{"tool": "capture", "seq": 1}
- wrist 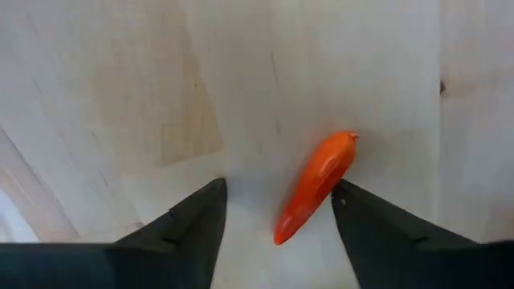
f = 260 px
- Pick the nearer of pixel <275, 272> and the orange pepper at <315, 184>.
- The orange pepper at <315, 184>, by the look of it.
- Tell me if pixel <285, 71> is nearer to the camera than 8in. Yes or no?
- yes
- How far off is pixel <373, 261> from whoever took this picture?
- Estimated at 3.0in.
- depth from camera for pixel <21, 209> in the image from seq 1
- The camera is 3.9in from pixel <21, 209> in the image from seq 1.
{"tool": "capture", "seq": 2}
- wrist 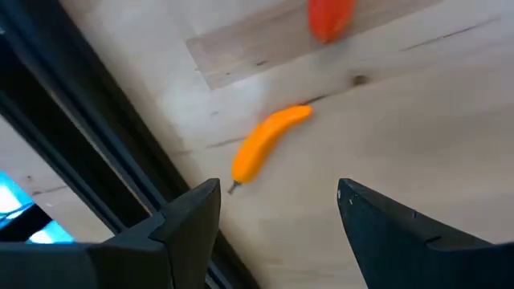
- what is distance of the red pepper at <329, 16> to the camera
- Somewhere near 3.6in.
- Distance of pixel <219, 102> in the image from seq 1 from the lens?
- Roughly 3.6in.
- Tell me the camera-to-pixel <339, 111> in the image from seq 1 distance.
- That's 3.8in.
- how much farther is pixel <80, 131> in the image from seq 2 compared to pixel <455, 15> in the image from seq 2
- Pixel <80, 131> in the image from seq 2 sits 2.8in further back.
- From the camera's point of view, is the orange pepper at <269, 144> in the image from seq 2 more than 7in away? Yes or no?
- no
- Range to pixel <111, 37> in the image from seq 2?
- 5.1in.
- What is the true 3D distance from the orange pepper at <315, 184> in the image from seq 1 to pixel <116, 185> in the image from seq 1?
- My estimate is 3.0in.
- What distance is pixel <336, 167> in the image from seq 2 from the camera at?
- Roughly 5.3in.
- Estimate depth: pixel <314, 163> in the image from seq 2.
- Estimated at 5.4in.
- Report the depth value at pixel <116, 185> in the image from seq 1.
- Its depth is about 3.9in.
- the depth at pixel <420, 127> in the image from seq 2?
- About 4.4in.
